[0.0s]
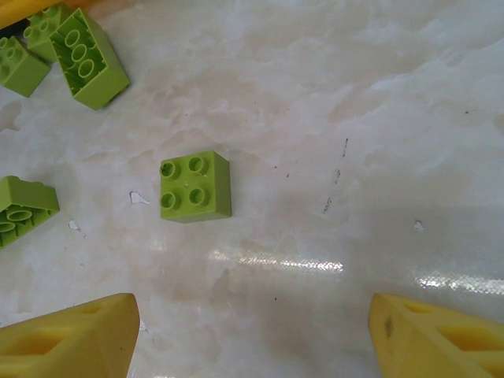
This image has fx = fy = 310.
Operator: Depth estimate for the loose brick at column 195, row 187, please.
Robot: The range from the camera to the loose brick at column 195, row 187 is 148 mm.
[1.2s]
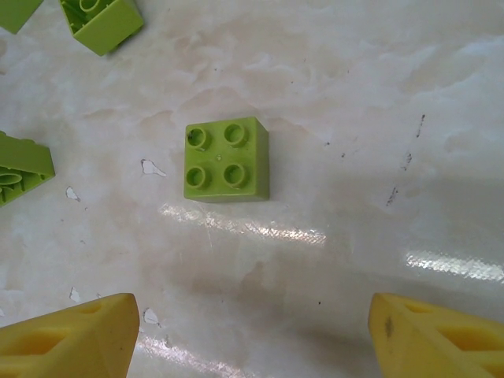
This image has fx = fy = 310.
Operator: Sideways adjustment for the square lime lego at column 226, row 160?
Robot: Laterally, the square lime lego at column 226, row 160 lies away from the gripper tips by 10 mm to the left.
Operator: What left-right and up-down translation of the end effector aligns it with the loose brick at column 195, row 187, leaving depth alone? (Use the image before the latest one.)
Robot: To line the gripper up with the loose brick at column 195, row 187, it should move 27 mm to the left and 10 mm up.
